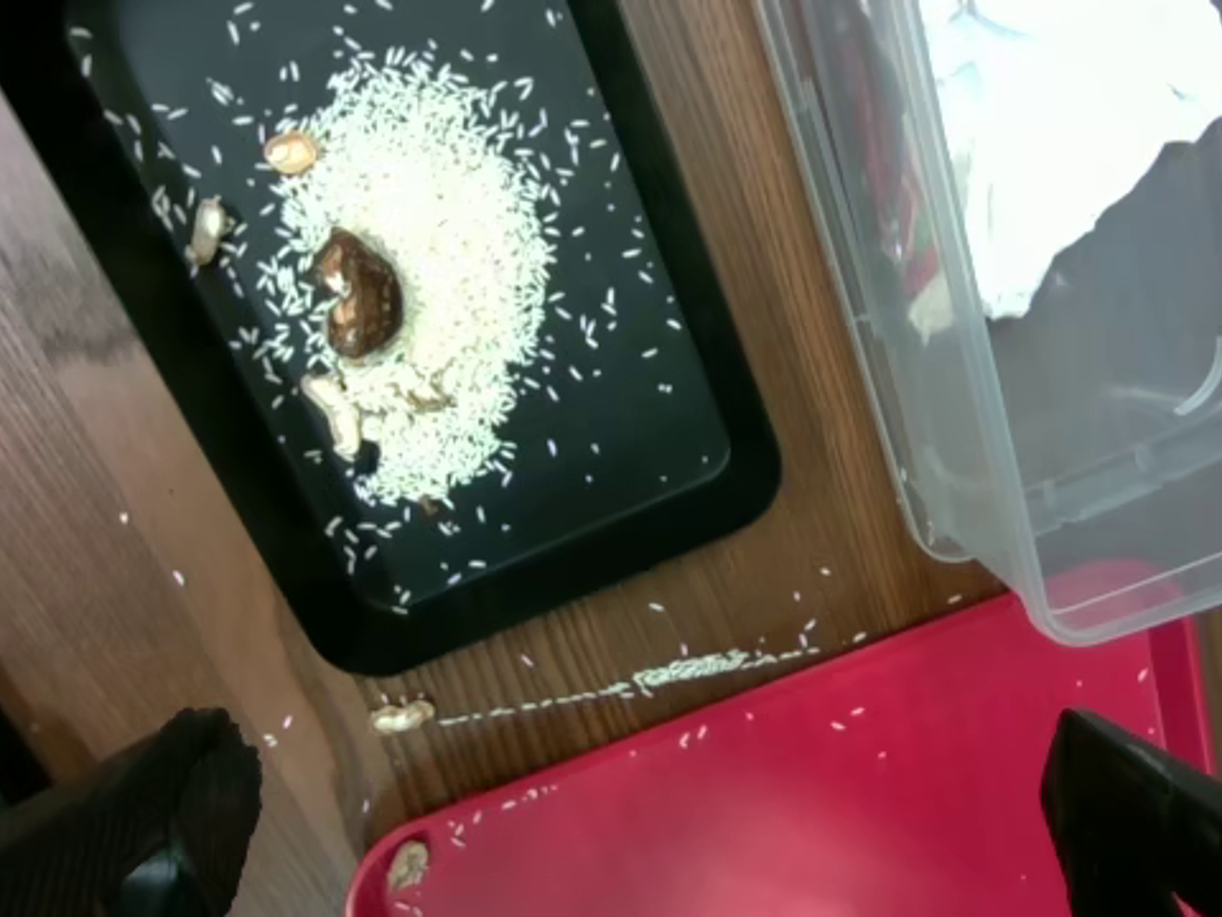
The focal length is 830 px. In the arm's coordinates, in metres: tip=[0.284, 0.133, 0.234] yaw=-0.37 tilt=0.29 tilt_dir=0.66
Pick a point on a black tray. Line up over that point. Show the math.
Black tray: at (599, 436)
Where the gripper would land: (555, 416)
Error right in the image ≈ 0.018 m
Error up in the image ≈ -0.009 m
Image right, in the arm's axes = (cos(yaw), sin(yaw)) = (cos(-0.37), sin(-0.37)) = (0.932, -0.362)
Image up, in the arm's axes = (-sin(yaw), cos(yaw)) = (0.362, 0.932)
Move = error right · image right + error up · image up = 0.018 · (0.932, -0.362) + (-0.009) · (0.362, 0.932) = (0.014, -0.015) m
Goal = tip + move = (0.284, 0.133) + (0.014, -0.015) = (0.298, 0.118) m
Length of the move = √(0.014² + (-0.015)²) = 0.021 m
Lined up to begin with (within 0.02 m)? 0.021 ≥ 0.02, so no
